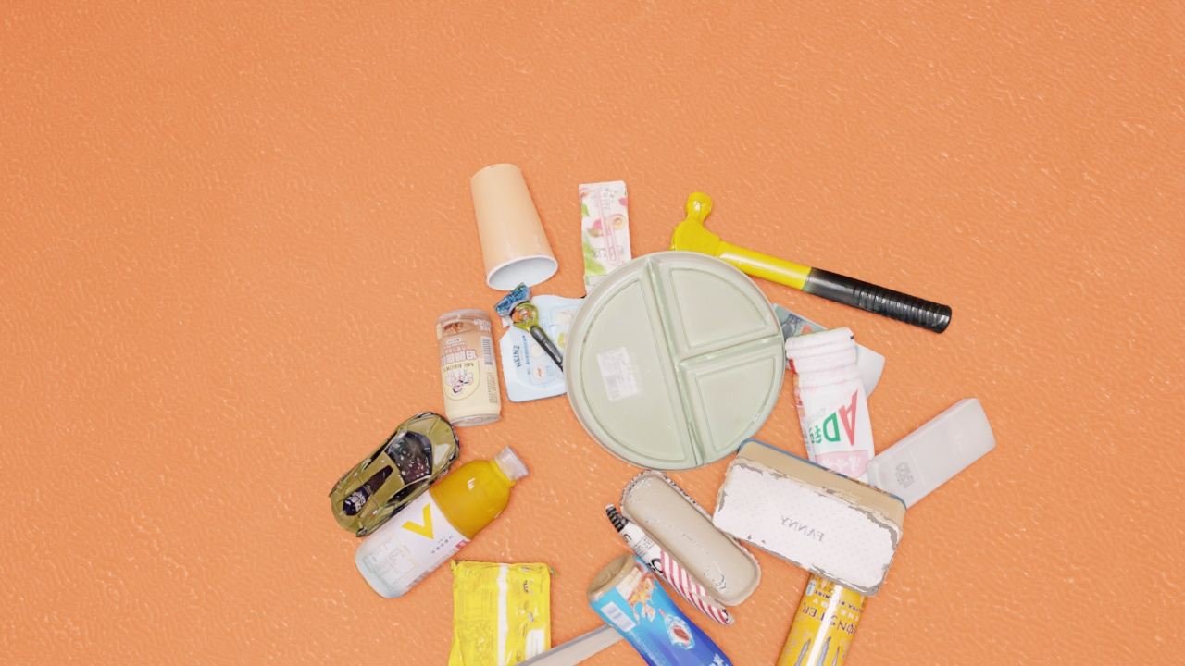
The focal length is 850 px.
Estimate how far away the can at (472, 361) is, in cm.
89.4
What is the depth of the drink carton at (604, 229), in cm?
90.8
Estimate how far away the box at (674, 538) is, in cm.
83.6
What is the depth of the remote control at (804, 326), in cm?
89.6
